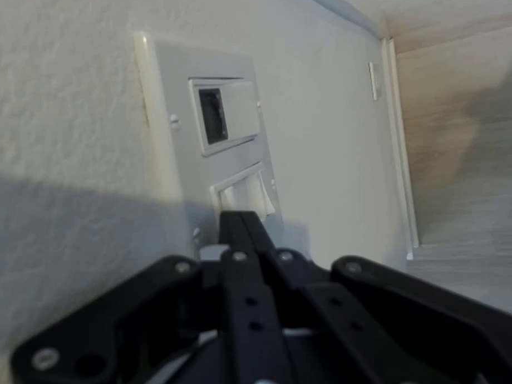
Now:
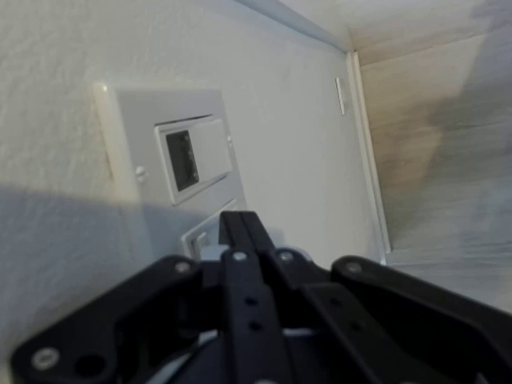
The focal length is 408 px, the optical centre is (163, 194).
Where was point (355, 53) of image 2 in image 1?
[391, 40]
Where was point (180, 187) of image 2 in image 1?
[210, 140]
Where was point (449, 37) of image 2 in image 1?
[493, 24]
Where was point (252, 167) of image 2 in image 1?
[280, 138]
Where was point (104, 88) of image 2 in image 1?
[144, 38]
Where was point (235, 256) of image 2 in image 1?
on the gripper
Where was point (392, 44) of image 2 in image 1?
[431, 31]
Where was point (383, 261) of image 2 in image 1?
[409, 256]
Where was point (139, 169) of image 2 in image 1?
[173, 117]
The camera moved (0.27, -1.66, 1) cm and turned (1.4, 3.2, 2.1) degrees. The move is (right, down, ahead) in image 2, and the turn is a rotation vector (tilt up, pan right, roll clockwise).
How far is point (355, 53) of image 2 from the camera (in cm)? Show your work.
Match in image 1: (391, 40)
Lens distortion: small
Without the rotation = (391, 40) rotated by (-1.4, -3.2, -2.1) degrees = (355, 48)
Shift in y = 48 - 53 = -5 px, too small to triangulate
Depth ~ 114.8 cm
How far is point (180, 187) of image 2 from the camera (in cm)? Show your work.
Match in image 1: (210, 140)
Lens distortion: small
Without the rotation = (210, 140) rotated by (-1.4, -3.2, -2.1) degrees = (185, 149)
Shift in y = 149 - 187 = -38 px
Pixels from centre = 149 - 194 = -45 px
Depth = (focal length * move down - pixels from centre * move ahead) / shift = (408 * (-1.66) - (-45) * 1) / (-38) = (-677.28 - (-45)) / (-38) = -632.28 / (-38) = 16.6 cm
